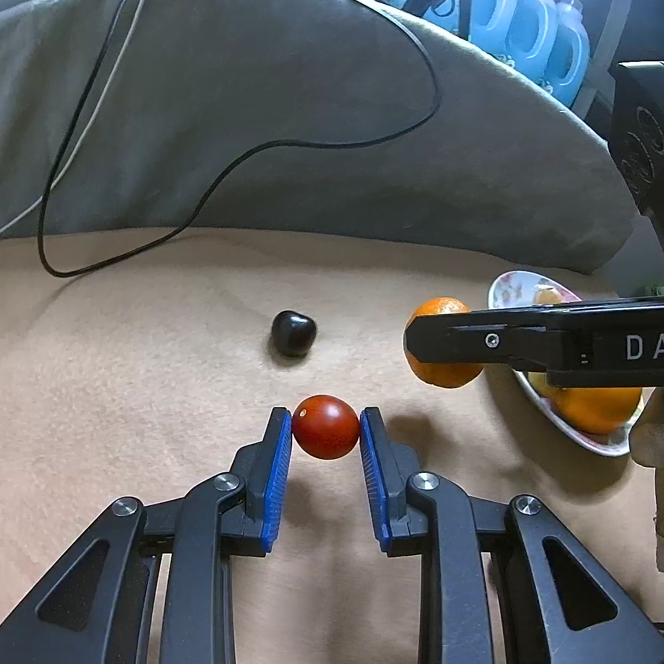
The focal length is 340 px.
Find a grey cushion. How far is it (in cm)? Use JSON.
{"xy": [250, 101], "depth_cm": 17.8}
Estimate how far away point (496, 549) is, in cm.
6.3
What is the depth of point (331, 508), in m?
0.134
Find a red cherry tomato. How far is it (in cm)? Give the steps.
Pixel: (326, 427)
Edge pixels: (314, 457), (336, 397)
Size in pixels = sqrt((336 - 314)**2 + (457 - 397)**2) = 64 px
Actual size ~ 2.3 cm
Distance = focal length * actual size / size in pixels = 340 * 2.3 / 64 = 12.2 cm
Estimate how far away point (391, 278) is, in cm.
25.7
